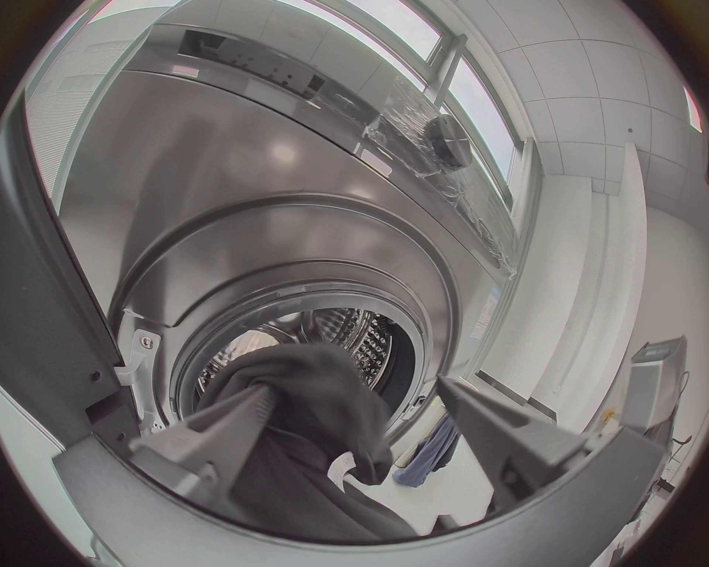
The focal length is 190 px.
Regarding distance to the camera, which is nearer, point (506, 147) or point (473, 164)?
point (473, 164)

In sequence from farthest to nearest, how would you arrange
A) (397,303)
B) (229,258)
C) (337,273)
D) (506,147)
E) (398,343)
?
1. (506,147)
2. (398,343)
3. (397,303)
4. (337,273)
5. (229,258)

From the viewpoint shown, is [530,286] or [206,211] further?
[530,286]

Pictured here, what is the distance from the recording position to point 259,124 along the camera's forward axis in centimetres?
9.4

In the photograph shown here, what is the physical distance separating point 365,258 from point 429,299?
4.27 inches

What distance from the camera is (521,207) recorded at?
146.3 centimetres

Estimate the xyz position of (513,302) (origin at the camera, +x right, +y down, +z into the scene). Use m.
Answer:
(1.745, 0.213, 1.728)

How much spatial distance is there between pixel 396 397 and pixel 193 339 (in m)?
0.29

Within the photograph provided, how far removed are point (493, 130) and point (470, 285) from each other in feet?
7.22

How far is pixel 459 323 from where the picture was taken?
27.1 cm

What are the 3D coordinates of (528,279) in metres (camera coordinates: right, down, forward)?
(1.886, -0.035, 1.633)

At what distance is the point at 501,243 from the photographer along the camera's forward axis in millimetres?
252

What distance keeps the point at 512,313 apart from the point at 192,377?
245.8 cm

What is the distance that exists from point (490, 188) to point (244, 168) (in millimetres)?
297

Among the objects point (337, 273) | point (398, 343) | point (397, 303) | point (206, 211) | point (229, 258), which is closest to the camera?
point (206, 211)

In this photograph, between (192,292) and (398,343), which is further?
(398,343)

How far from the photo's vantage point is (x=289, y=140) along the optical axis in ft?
0.35

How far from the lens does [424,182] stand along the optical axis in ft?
0.52

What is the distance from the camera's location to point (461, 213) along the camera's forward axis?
0.19 meters

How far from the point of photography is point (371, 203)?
0.15 metres

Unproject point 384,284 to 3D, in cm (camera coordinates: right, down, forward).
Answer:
(3.0, 0.1, 19.0)

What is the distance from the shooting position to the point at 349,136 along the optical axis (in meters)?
0.12

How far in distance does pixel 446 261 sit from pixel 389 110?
6.51 inches
